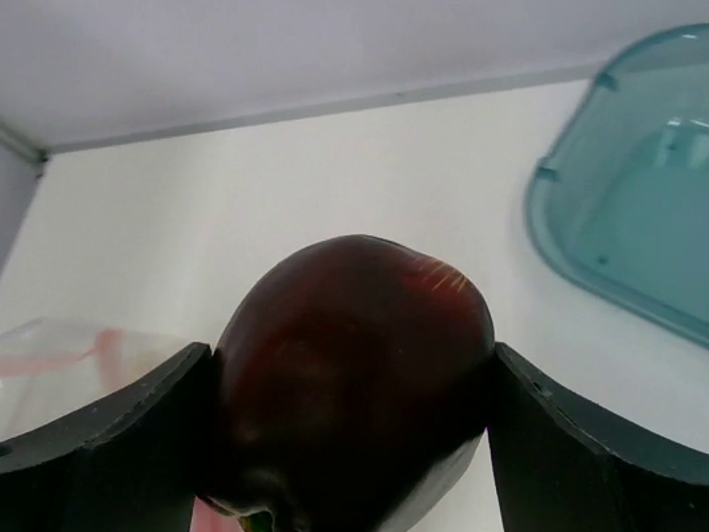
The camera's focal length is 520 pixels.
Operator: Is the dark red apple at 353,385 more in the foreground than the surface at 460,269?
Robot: yes
